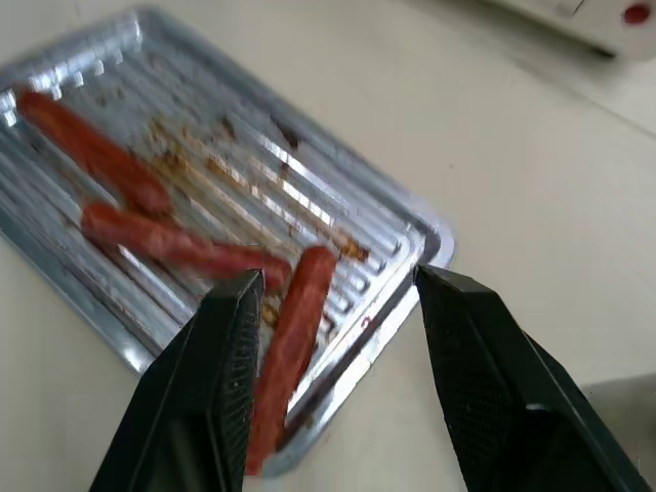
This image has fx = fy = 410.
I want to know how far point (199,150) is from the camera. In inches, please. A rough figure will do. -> 8
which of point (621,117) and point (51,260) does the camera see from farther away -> point (621,117)
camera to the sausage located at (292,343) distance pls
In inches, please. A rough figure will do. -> 7
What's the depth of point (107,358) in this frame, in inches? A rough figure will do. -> 7
